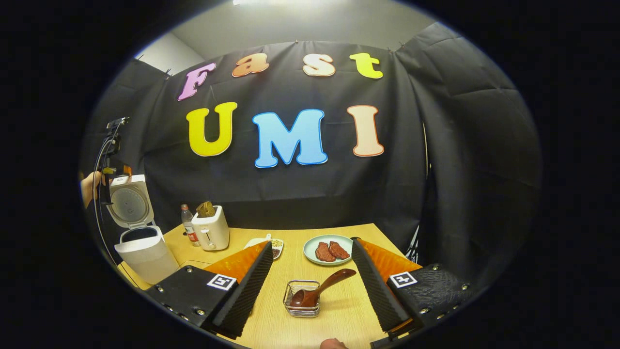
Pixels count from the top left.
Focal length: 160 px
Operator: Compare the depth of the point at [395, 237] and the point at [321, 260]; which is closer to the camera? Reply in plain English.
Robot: Pretty sure it's the point at [321, 260].
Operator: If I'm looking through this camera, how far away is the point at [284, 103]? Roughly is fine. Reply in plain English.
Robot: The camera is 0.68 meters from the point at [284, 103].
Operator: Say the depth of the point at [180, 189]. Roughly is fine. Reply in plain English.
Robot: I'd say 0.68 meters.
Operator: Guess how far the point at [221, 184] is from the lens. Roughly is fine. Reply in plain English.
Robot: It's 0.69 meters away.
